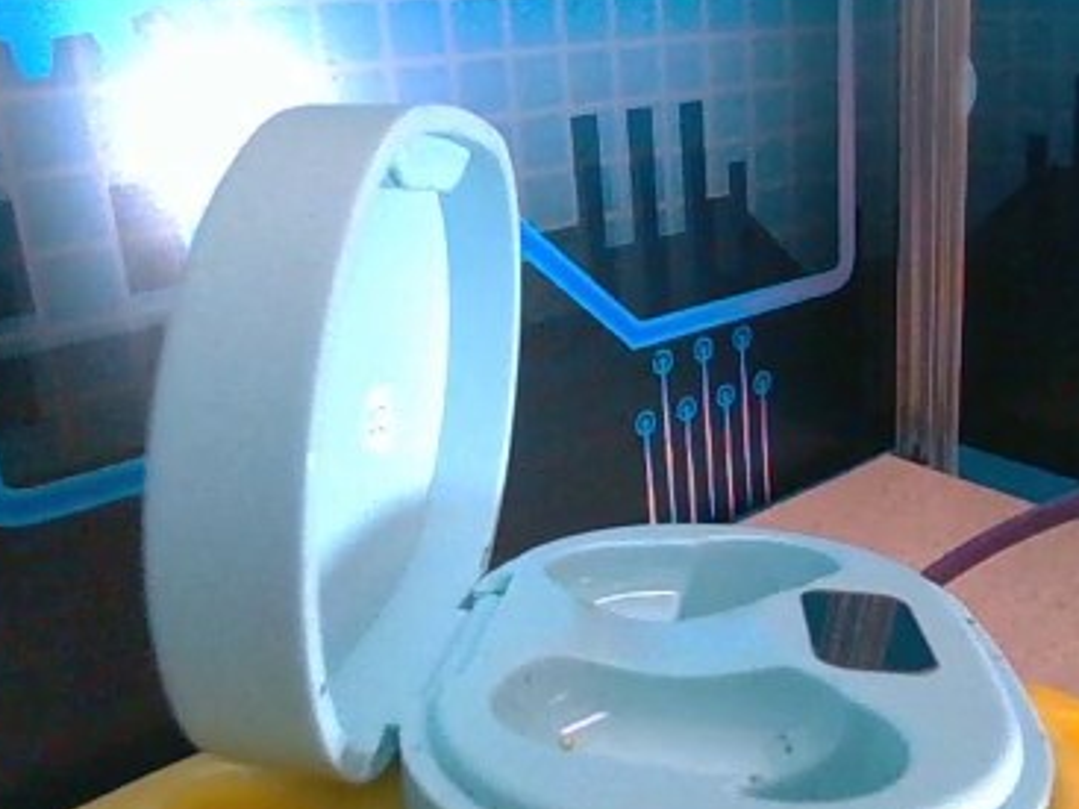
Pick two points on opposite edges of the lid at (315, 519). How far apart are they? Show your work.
Real size ≈ 3.6 cm
Endpoints: (279, 761), (379, 107)
Apparent size = sqrt((379 - 279)^2 + (761 - 107)^2) = 662 px
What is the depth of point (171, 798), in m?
0.067
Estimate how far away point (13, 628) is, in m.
0.535
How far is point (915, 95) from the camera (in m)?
0.875
